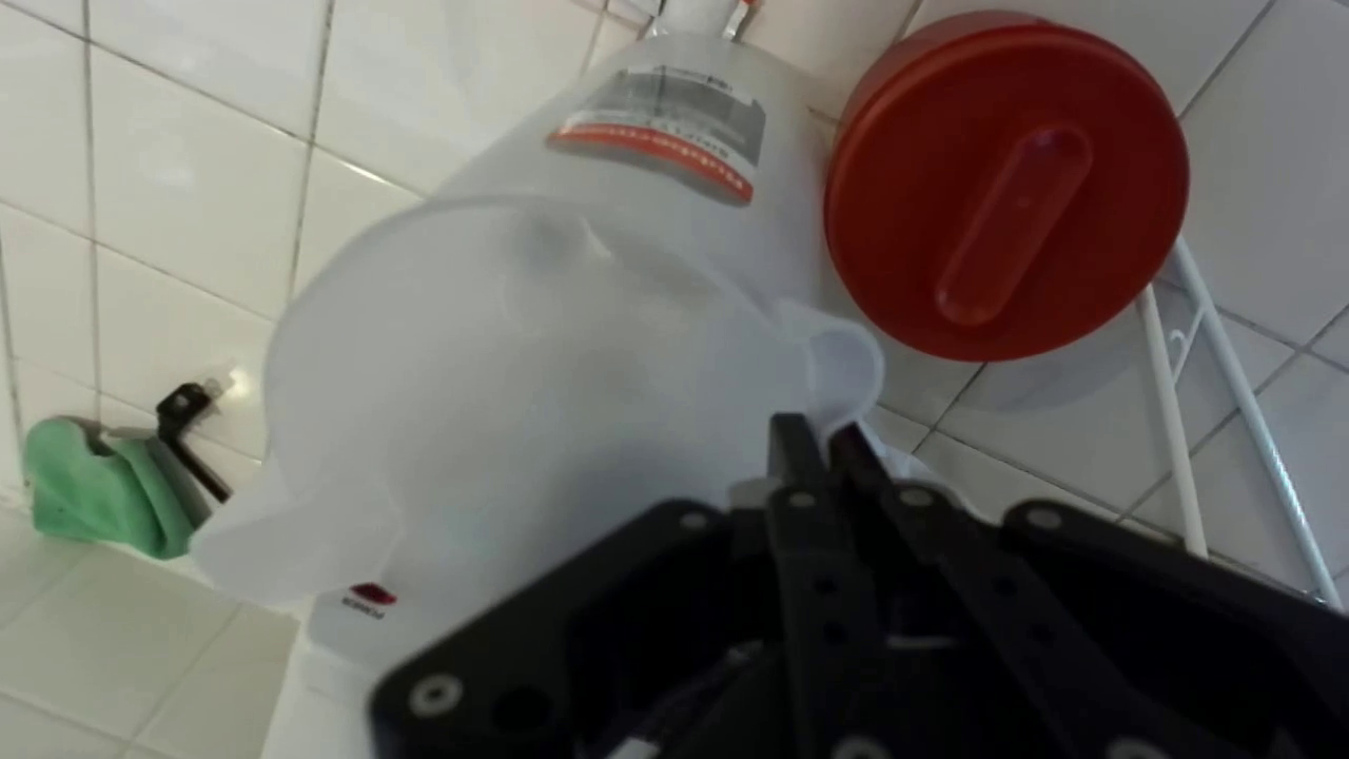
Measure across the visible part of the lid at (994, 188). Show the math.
True size ≈ 11.8 cm
Edges: (836, 148), (1176, 235)
Apparent size = √((1176 - 836)² + (235 - 148)²) = 351 px
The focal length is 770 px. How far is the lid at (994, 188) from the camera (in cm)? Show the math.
Depth = focal length · true size / apparent size = 770 · 11.8 / 351 = 25.9 cm
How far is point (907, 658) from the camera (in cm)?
9.2
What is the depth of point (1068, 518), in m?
0.119
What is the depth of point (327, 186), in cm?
38.0
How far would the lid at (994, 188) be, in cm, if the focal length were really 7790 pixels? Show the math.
Depth = focal length · true size / apparent size = 7790 · 11.8 / 351 = 261.9 cm
